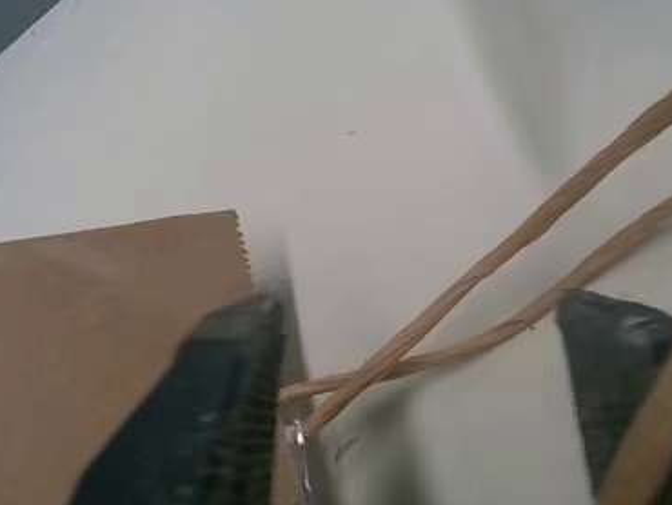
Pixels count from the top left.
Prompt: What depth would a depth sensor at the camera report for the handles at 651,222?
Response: 0.12 m.

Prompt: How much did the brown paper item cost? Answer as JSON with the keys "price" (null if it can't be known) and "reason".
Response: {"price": null, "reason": "No price is visible, and the cost can't be told from the photo."}

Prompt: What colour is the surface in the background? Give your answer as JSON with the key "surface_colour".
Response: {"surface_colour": "white"}

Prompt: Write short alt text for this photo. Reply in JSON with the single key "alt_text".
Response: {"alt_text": "Close-up of dark gripper fingers near brown paper and twisted tan paper cords over a white surface"}

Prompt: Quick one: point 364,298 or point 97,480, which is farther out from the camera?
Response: Point 364,298.

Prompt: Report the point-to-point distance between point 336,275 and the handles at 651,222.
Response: 0.07 m.

